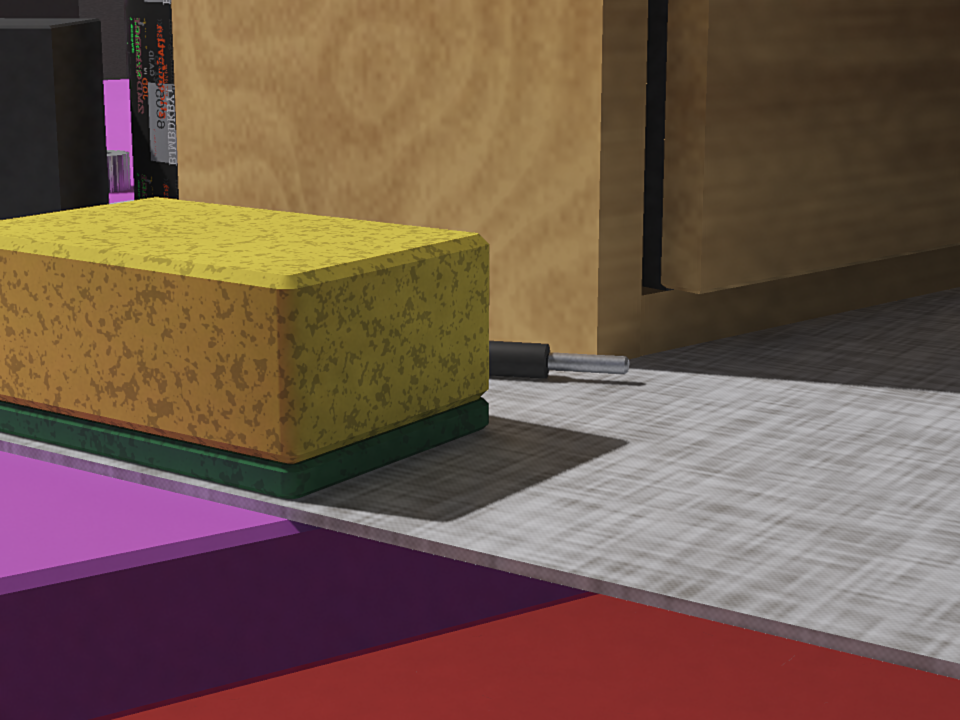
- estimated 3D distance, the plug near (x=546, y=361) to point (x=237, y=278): 103mm
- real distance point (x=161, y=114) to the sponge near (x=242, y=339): 282mm
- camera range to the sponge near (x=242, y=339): 290mm
